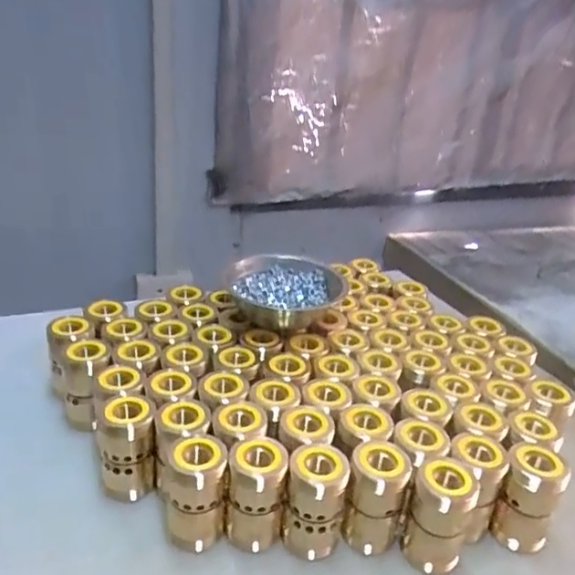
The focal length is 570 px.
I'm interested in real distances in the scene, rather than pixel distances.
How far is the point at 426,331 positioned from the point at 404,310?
5.2cm

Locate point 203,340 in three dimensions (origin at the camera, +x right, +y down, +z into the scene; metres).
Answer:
(-0.079, 0.050, 0.527)

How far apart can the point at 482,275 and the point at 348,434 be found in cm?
62.8

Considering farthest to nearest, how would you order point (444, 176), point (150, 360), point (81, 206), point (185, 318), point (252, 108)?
point (444, 176) > point (252, 108) > point (81, 206) > point (185, 318) > point (150, 360)

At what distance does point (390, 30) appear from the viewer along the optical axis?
1006 millimetres

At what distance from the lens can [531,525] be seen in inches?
16.89

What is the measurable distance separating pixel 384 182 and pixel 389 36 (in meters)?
0.265

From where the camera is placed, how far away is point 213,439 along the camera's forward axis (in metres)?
0.406

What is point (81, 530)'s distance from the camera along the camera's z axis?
0.410m

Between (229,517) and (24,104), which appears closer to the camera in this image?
(229,517)

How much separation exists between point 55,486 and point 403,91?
0.926 metres

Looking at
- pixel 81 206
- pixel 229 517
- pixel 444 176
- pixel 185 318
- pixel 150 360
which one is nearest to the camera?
pixel 229 517

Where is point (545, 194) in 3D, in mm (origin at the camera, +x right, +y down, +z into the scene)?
(612, -220, 1344)

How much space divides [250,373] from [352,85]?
2.348ft

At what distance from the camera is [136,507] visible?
1.420 ft

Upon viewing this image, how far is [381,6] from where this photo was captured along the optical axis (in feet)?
3.285

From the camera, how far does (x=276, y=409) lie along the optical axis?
0.447 meters

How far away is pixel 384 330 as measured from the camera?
583 mm

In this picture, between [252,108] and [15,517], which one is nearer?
[15,517]

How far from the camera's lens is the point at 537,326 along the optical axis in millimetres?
797

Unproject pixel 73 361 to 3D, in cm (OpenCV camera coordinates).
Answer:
(-18.0, 6.3, 47.7)

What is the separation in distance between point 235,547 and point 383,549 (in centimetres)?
10.8

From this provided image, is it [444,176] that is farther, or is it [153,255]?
[444,176]
